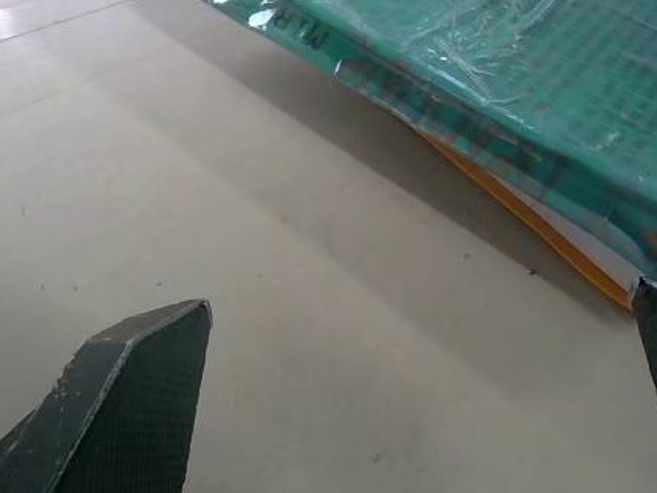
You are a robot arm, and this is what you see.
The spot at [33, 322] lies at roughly 15cm from the camera.
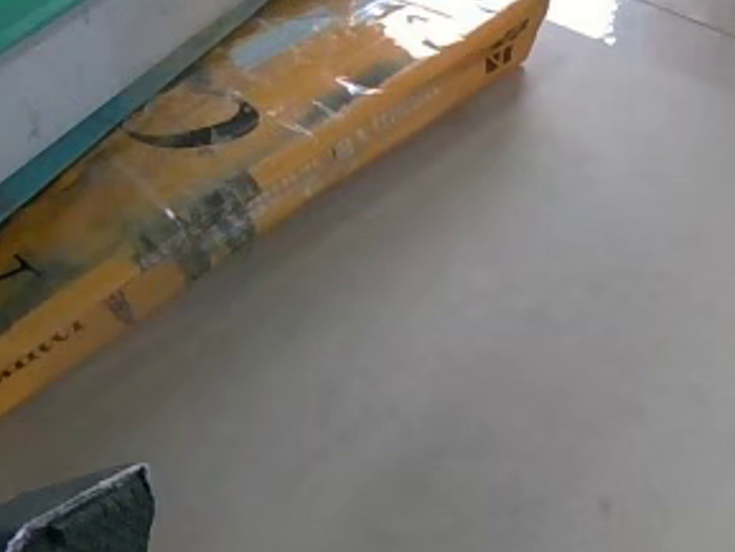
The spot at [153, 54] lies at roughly 22cm from the camera.
